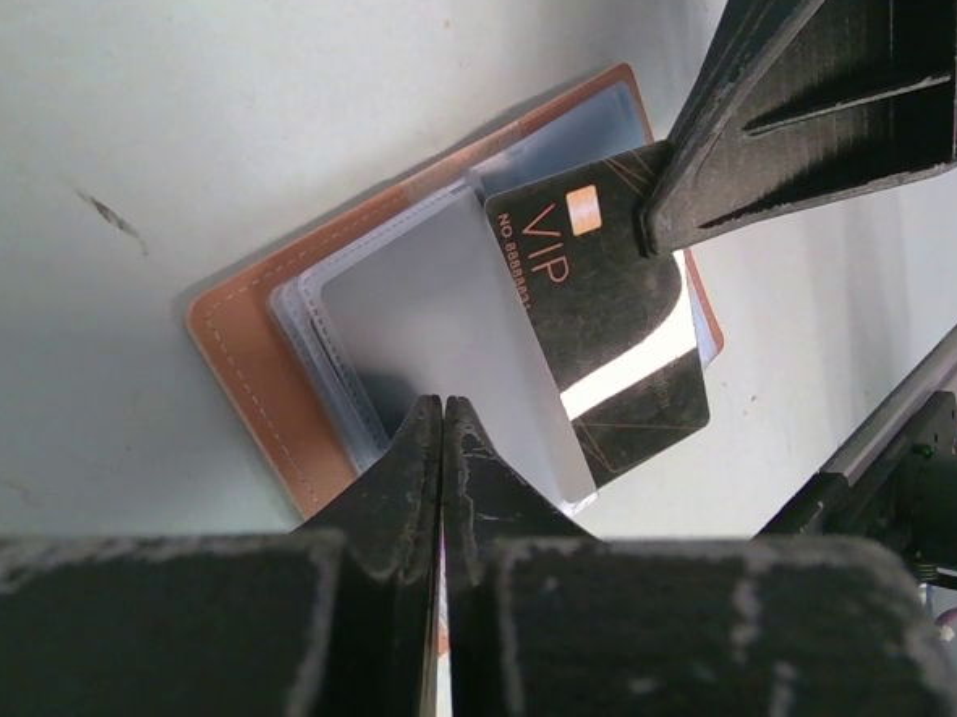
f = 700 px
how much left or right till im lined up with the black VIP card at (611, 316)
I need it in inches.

right by 1.7 inches

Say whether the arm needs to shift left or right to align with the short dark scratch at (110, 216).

left

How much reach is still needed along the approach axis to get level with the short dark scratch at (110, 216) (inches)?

0.5 inches

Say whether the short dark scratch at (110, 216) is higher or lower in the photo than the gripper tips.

higher

